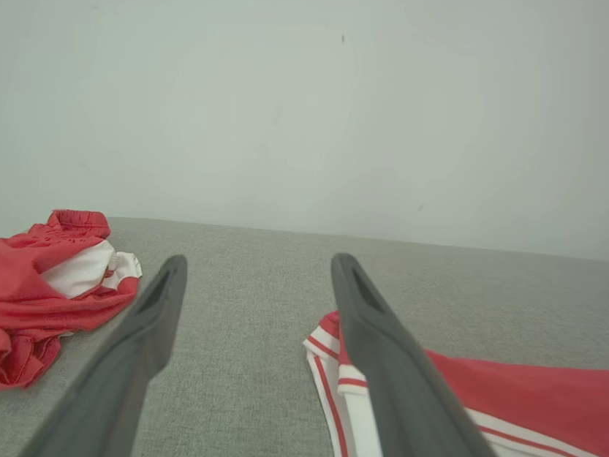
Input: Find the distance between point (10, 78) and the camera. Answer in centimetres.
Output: 50.9 cm, roughly.
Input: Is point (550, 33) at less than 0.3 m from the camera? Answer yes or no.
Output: no
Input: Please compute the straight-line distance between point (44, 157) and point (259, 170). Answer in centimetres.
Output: ~36.4 cm
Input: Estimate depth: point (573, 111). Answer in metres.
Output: It's 0.615 m away.
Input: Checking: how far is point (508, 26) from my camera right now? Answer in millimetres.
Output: Approximately 561 mm.
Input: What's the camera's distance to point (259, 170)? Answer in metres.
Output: Around 0.599 m.
